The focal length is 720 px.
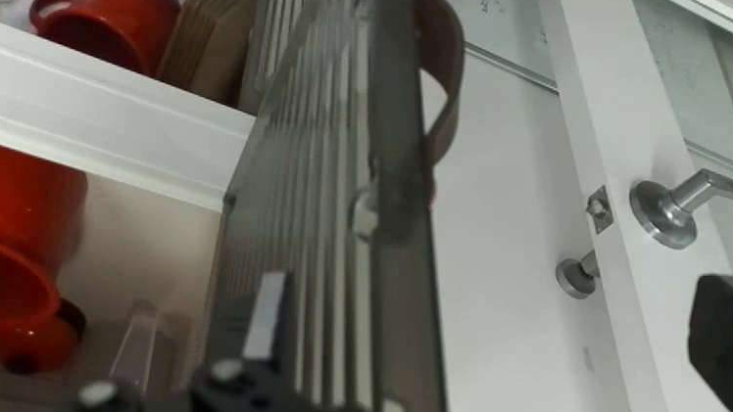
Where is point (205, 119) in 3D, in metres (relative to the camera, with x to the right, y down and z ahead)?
(-0.082, -0.044, 0.367)

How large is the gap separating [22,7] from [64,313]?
0.770 ft

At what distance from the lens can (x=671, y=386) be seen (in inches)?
28.45

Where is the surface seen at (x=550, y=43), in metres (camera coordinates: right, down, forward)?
(0.285, -0.253, 1.131)

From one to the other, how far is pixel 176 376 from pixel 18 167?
199 millimetres

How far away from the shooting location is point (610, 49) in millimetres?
1122

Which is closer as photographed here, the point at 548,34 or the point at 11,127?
the point at 11,127

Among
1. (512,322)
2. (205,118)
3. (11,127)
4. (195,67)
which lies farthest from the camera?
(512,322)

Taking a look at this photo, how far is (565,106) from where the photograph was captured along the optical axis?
40.59 inches

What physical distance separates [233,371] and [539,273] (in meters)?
0.873

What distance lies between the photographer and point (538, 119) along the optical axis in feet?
3.802

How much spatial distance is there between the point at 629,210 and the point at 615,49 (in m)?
0.368

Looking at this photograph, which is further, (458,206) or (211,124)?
(458,206)

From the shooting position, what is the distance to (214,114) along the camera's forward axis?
37.2cm

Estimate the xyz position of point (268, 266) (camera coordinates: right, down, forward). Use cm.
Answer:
(-3.5, 2.2, 25.8)

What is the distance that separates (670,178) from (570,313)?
0.227 m

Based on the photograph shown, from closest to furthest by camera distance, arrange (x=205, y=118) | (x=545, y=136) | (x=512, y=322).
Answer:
(x=205, y=118)
(x=512, y=322)
(x=545, y=136)

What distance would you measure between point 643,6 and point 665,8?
117mm

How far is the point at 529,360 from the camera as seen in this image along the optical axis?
847 mm

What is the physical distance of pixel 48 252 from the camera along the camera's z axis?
0.345 m

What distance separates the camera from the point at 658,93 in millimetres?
1101

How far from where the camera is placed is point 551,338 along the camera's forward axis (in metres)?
0.887

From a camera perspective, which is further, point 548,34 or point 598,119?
point 548,34
